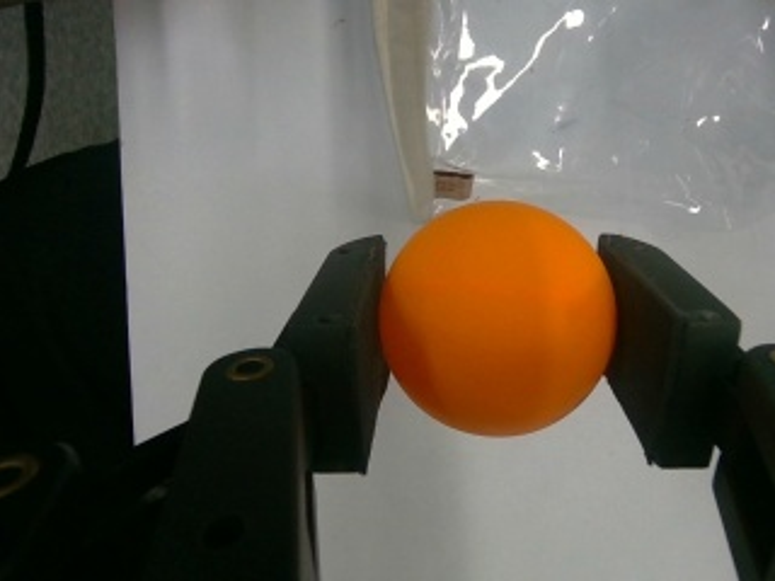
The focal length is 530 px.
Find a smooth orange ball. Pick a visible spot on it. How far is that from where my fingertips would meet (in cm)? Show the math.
Where the fingertips would meet: pixel (495, 330), depth ≈ 11.2 cm
Smooth orange ball: pixel (495, 298), depth ≈ 9.0 cm
Ahead = object depth - fingertip depth = 9.0 - 11.2 = -2.2 cm
Right of the fingertips ≈ -0.2 cm
Down from the fingertips ≈ -0.7 cm
Distance = √(ahead² + right² + down²) = √((-2.2)² + (-0.2)² + (-0.7)²) = 2.3 cm
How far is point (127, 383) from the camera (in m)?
0.393
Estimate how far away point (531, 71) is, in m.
0.286
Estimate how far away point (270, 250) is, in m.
0.283
